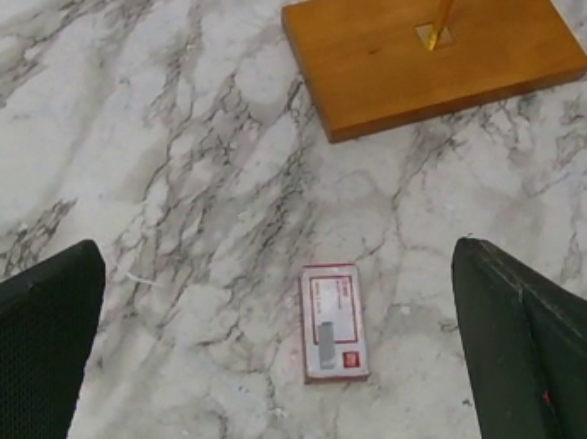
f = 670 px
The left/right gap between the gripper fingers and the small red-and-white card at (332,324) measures 0.021 m right.
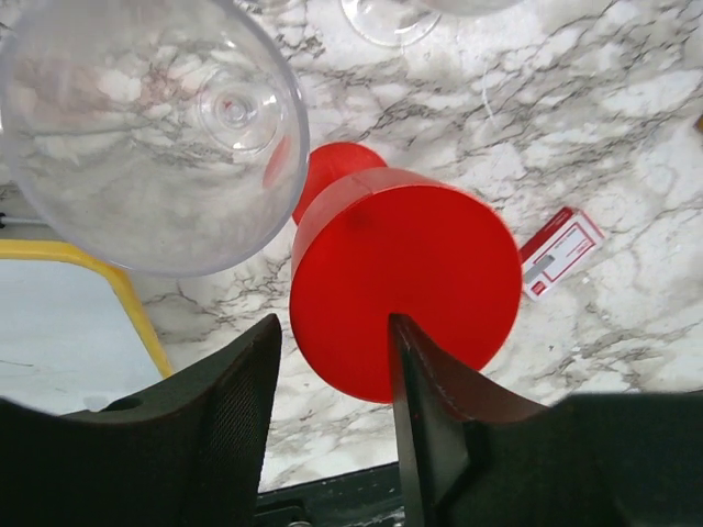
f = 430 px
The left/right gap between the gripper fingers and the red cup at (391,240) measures 0.019 m right.
